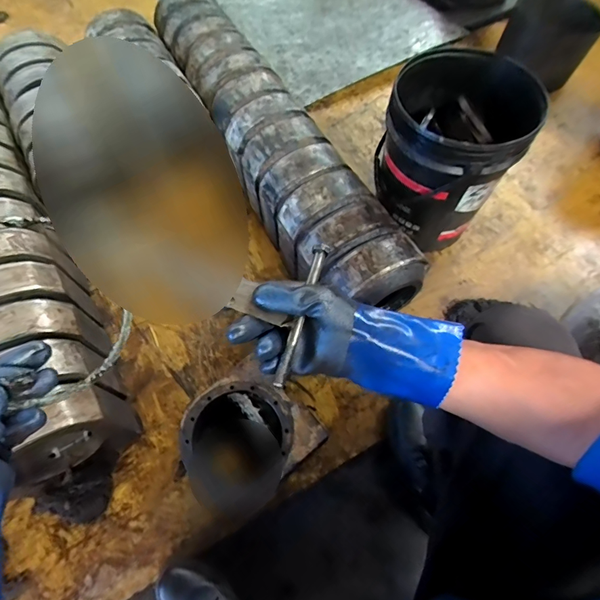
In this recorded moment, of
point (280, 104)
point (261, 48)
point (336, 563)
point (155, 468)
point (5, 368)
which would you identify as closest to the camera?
point (5, 368)

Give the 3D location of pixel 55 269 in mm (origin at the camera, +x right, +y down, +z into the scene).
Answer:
(-525, -65, 821)

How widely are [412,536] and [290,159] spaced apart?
0.837 m

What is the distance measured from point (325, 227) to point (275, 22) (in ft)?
4.673

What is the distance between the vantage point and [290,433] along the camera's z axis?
2.418ft

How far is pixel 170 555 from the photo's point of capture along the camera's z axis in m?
0.739

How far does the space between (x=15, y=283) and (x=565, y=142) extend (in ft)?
5.690

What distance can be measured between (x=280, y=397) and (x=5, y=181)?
2.762 feet

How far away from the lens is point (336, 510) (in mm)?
770

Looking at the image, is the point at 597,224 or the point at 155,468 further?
the point at 597,224

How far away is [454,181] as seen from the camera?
2.643 feet

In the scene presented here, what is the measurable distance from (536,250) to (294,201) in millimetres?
756

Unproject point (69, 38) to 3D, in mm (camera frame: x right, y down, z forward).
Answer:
(-1018, -1155, 1689)

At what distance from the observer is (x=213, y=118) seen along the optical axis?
1060mm

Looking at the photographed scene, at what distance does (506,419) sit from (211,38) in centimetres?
124.2

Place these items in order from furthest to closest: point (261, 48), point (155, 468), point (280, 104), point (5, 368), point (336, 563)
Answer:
point (261, 48) > point (280, 104) > point (155, 468) > point (336, 563) > point (5, 368)

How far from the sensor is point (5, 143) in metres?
1.008

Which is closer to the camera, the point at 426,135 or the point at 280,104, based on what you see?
the point at 426,135

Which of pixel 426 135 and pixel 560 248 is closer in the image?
pixel 426 135

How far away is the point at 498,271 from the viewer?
107.2cm

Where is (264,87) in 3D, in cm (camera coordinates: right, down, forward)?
(-9.4, -56.3, 101.2)

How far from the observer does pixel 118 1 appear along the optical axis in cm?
180.2

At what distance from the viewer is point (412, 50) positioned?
5.058 ft
